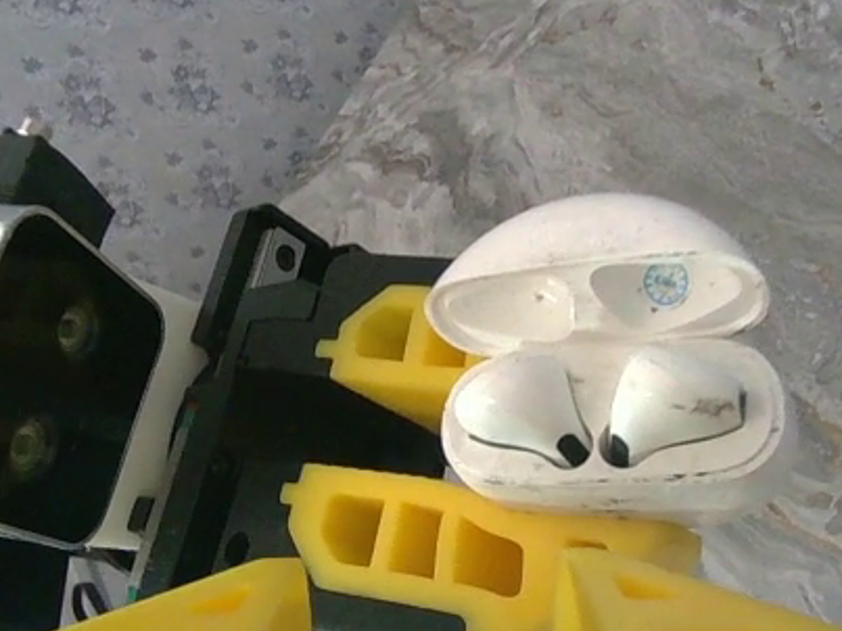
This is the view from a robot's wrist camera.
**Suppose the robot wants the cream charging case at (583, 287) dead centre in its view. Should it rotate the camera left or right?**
right

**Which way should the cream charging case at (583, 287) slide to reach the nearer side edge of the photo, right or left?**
right

